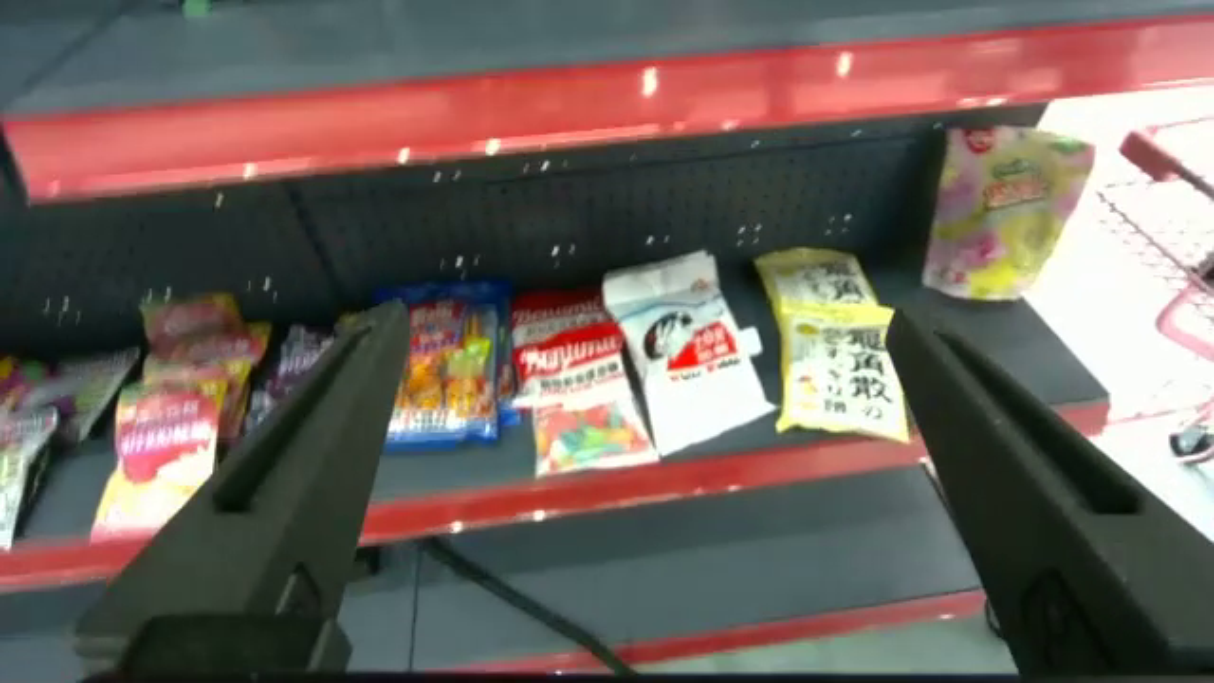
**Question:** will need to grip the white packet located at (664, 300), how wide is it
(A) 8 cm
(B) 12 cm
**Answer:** B

